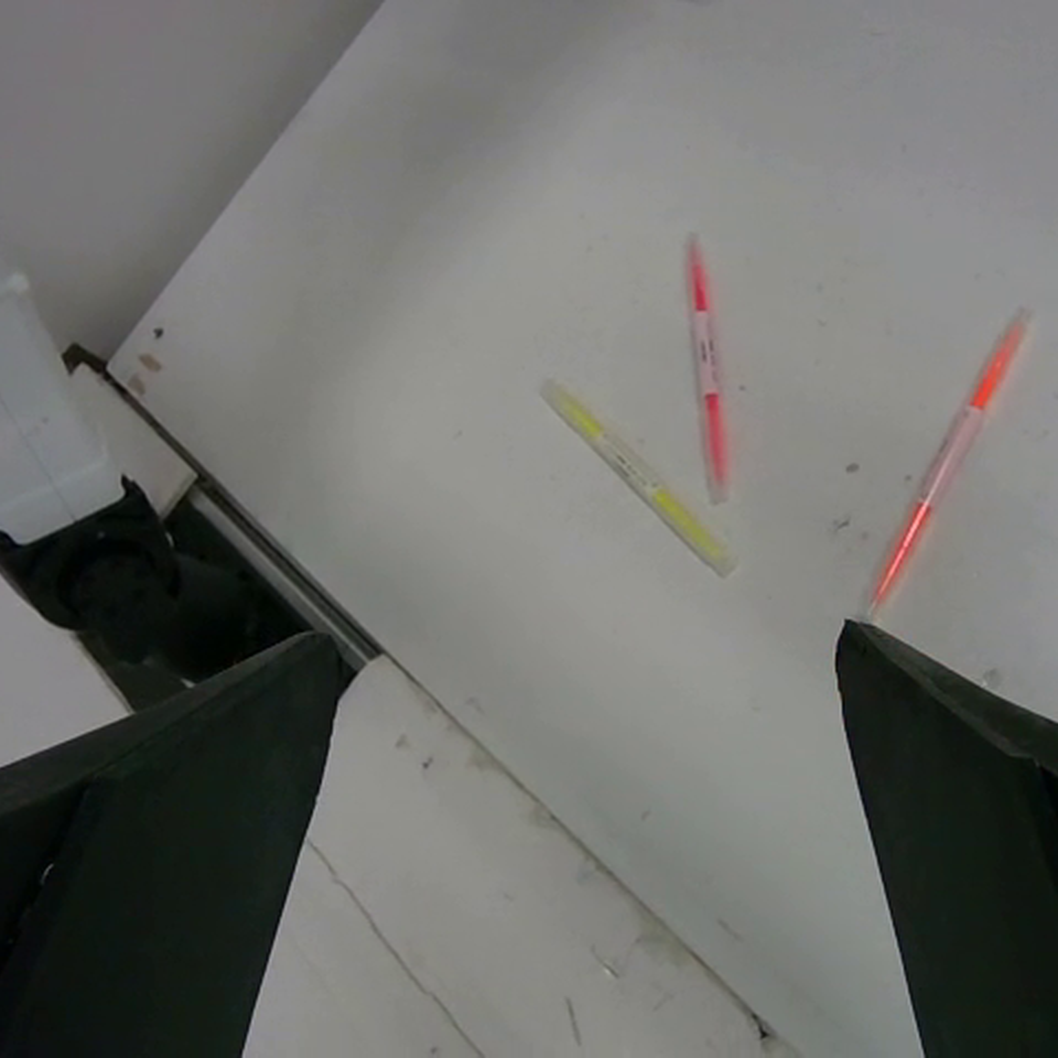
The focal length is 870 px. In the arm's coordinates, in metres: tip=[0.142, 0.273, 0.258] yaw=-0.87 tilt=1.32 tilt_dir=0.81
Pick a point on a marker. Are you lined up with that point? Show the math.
Marker: pixel (605, 441)
Where the gripper would land if lowered vertically: (843, 801)
Gap right in the picture ≈ -0.099 m
Gap up in the picture ≈ 0.183 m
Picture right, in the arm's axes = (cos(yaw), sin(yaw)) = (cos(-0.87), sin(-0.87)) = (0.645, -0.764)
Picture up, in the arm's axes = (-sin(yaw), cos(yaw)) = (0.764, 0.645)
Move = gap right · picture right + gap up · picture up = -0.099 · (0.645, -0.764) + 0.183 · (0.764, 0.645) = (0.076, 0.194) m
Goal = tip + move = (0.142, 0.273) + (0.076, 0.194) = (0.218, 0.467) m
Distance to move = √(0.076² + 0.194²) = 0.208 m
Lined up (within 0.02 m)? 0.208 ≥ 0.02, so no
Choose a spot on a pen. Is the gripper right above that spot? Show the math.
Pen: pixel (962, 430)
Where the gripper would land if lowered vertically: (843, 801)
Gap right in the picture ≈ 0.069 m
Gap up in the picture ≈ 0.147 m
Picture right, in the arm's axes = (cos(yaw), sin(yaw)) = (cos(-0.87), sin(-0.87)) = (0.645, -0.764)
Picture up, in the arm's axes = (-sin(yaw), cos(yaw)) = (0.764, 0.645)
Move = gap right · picture right + gap up · picture up = 0.069 · (0.645, -0.764) + 0.147 · (0.764, 0.645) = (0.157, 0.042) m
Goal = tip + move = (0.142, 0.273) + (0.157, 0.042) = (0.299, 0.315) m
Distance to move = √(0.157² + 0.042²) = 0.163 m
Lined up (within 0.02 m)? 0.163 ≥ 0.02, so no
